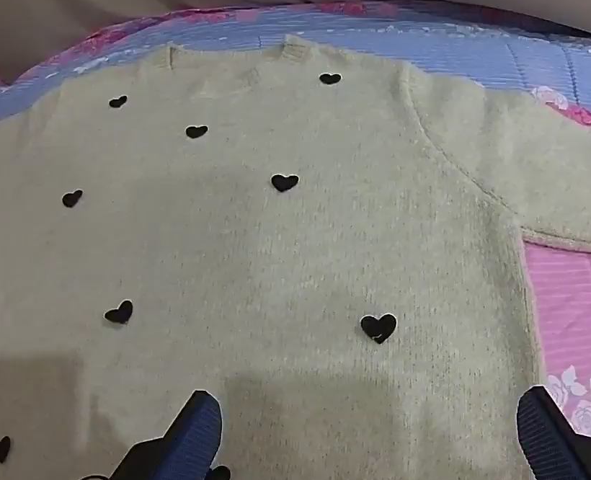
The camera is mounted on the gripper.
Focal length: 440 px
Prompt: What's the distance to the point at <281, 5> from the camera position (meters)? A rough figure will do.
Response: about 0.59m

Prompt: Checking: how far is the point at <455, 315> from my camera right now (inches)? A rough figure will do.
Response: about 10in

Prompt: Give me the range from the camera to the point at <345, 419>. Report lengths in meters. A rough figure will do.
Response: about 0.21m

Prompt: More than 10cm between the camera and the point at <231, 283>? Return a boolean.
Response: true

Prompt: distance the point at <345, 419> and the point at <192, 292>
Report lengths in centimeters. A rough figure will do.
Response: about 12cm

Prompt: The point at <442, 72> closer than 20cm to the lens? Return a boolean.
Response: false

